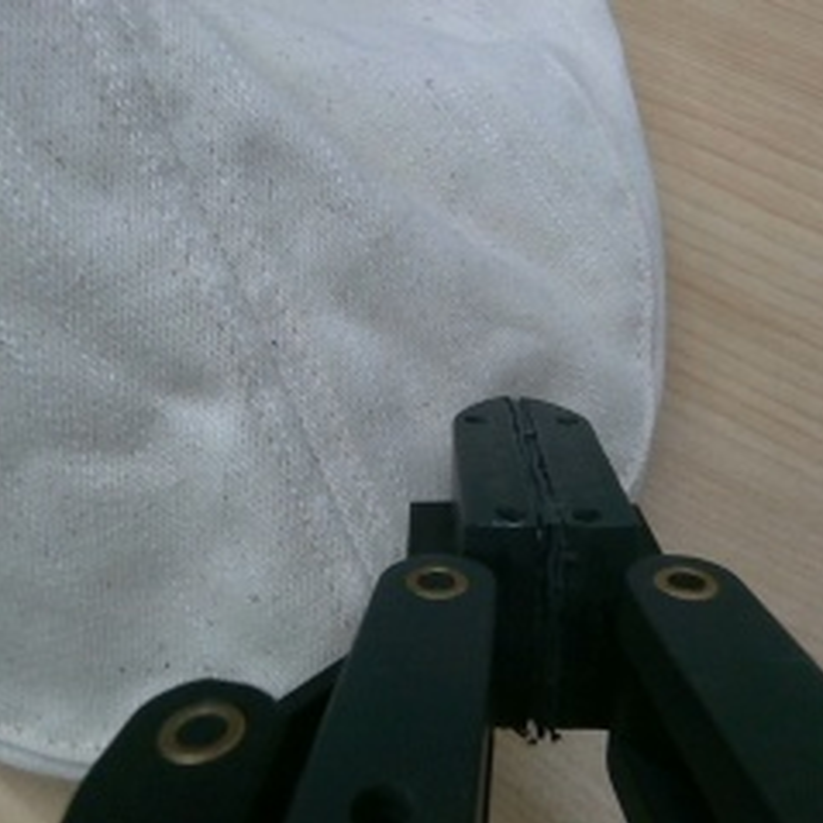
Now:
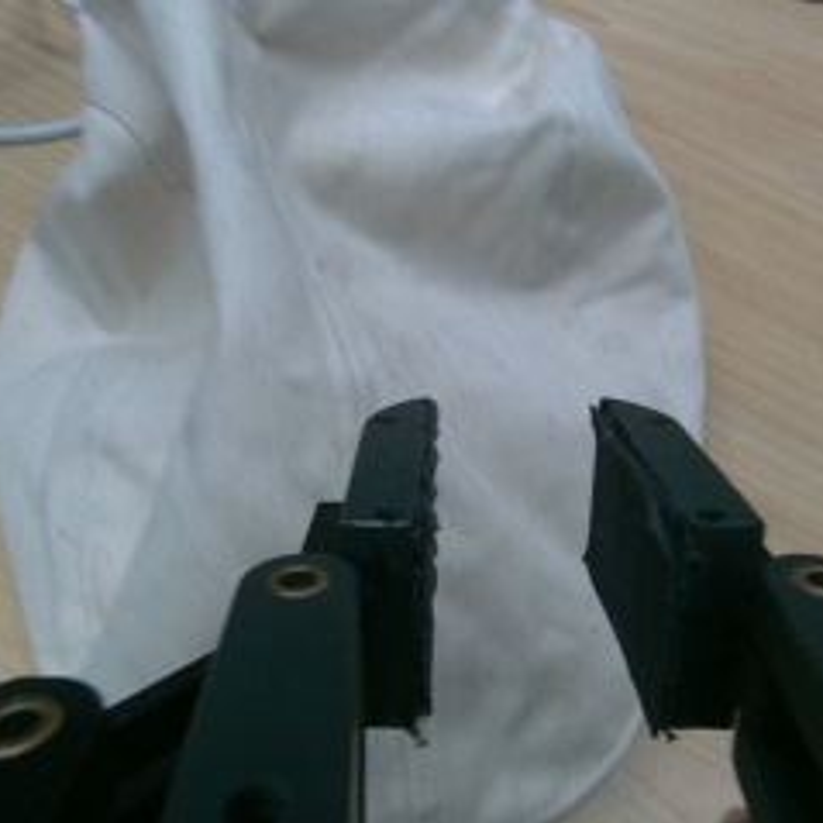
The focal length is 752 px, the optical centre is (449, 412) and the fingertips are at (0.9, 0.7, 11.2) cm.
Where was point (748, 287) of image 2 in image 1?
[735, 43]
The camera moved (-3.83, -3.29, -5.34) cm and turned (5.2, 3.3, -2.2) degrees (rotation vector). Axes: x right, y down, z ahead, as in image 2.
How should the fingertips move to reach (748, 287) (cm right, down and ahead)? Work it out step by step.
Match in image 1: (735, 43)
Lens distortion: small
Without the rotation = (735, 43) rotated by (-5.2, -3.3, 2.2) degrees = (688, 140)
Disparity in y = 140 − 287 = -147 px
Pixels from centre = 140 − 412 = -272 px
Depth = (focal length × move down − pixels from centre × move ahead) / disparity = (752 × (-3.29) − (-272) × (-5.34)) / (-147) = (-2474.08 − 1452.48) / (-147) = -3926.56 / (-147) = 26.7 cm
Right of the camera = (x − centre x) × depth / focal length = (748 − 449) × 26.7 / 752 = 10.6 cm
Down from the camera = (y − centre y) × depth / focal length = (287 − 412) × 26.7 / 752 = -4.4 cm
From the fingertips = (right, down, depth) − fingertips = (10.6, -4.4, 26.7) − (0.9, 0.7, 11.2) = (9.7, -5.1, 15.5) cm
Would closing now pinch that exact spot? no
